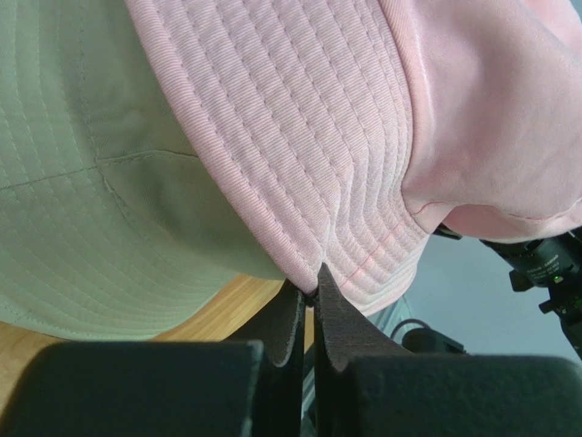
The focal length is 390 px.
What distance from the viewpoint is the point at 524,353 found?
3.2 cm

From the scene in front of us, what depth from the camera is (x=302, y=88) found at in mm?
119

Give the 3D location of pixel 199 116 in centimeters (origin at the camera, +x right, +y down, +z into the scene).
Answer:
(-2.4, -2.7, 10.7)

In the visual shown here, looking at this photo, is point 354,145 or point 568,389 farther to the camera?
point 354,145

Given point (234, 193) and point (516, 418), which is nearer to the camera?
point (516, 418)

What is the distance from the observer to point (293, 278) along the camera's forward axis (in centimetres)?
11.7

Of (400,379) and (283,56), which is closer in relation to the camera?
(400,379)

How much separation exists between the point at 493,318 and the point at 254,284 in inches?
21.55

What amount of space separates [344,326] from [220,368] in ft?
0.19

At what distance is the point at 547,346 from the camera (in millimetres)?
714

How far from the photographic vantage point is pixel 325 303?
4.07 inches

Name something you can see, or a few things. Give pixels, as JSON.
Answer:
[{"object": "beige hat", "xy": [37, 182]}]

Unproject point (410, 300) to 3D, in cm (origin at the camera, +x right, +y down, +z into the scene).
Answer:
(24.9, 17.0, 80.6)

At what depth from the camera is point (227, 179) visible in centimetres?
10.9

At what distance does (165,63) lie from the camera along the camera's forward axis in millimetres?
105

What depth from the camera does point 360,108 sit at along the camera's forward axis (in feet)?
0.41

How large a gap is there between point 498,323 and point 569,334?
444mm
